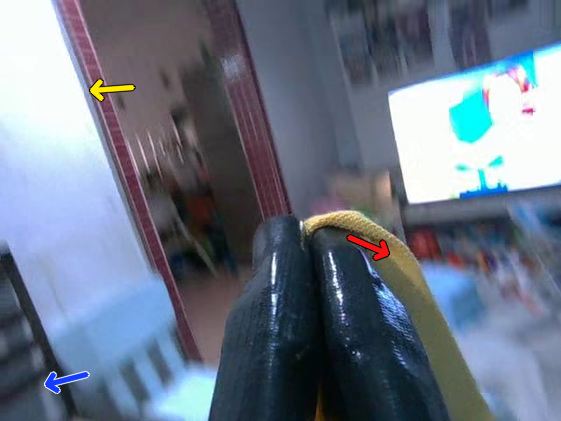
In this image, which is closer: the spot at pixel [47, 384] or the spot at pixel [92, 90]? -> The spot at pixel [47, 384].
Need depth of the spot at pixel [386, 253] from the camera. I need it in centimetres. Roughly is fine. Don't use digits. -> Ten centimetres.
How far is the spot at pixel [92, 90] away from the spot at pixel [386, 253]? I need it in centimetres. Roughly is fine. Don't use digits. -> One hundred twenty-six centimetres.
